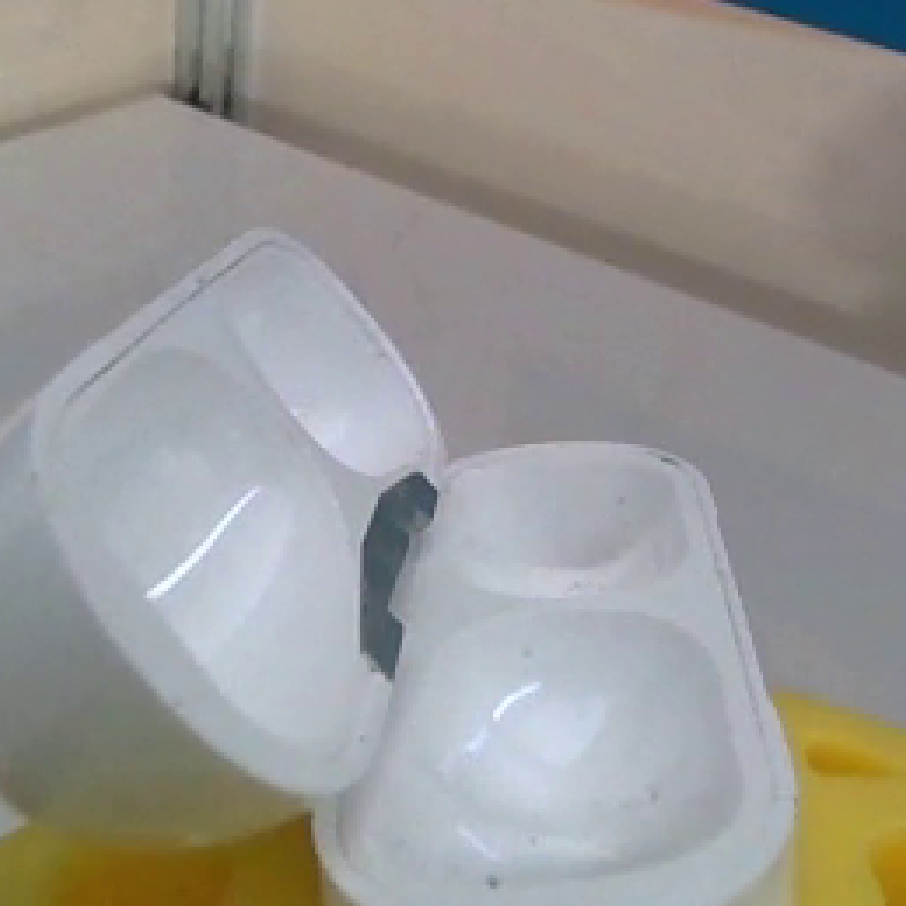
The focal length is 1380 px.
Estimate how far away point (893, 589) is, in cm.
49.0
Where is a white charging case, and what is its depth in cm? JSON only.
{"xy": [225, 606], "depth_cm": 6.0}
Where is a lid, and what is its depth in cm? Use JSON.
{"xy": [155, 617], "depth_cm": 5.4}
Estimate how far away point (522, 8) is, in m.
0.773
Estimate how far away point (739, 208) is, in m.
0.743
